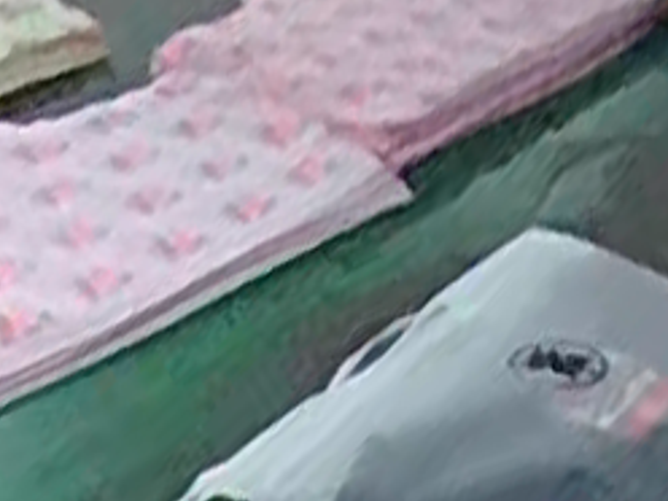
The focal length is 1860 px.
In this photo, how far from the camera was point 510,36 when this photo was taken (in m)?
1.476

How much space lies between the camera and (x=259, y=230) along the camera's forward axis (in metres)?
1.219

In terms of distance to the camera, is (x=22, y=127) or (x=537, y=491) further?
(x=22, y=127)

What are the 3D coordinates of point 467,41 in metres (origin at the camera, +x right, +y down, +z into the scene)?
(0.104, -0.162, 1.456)

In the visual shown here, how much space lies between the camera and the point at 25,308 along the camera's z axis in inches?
42.32

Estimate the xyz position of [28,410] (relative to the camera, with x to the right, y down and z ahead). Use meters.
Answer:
(-0.168, 0.088, 1.020)

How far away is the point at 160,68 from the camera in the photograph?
4.620ft

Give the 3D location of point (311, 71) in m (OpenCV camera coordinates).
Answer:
(-0.017, -0.132, 1.377)

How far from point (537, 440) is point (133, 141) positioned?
0.718 metres

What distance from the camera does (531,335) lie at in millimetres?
691

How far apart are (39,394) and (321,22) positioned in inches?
21.72

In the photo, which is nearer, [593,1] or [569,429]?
[569,429]

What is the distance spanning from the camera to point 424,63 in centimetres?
140.9

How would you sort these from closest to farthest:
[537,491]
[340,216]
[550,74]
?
[537,491] → [340,216] → [550,74]

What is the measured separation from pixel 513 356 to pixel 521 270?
6.7cm

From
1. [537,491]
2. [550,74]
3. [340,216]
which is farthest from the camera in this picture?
[550,74]

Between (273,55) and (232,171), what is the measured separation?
165 millimetres

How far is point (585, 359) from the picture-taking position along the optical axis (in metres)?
0.681

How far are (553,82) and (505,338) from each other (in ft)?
2.565

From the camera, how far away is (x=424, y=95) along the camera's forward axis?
136.0 cm

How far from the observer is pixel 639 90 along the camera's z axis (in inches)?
58.58

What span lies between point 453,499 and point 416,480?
0.014 m

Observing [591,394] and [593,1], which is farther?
[593,1]
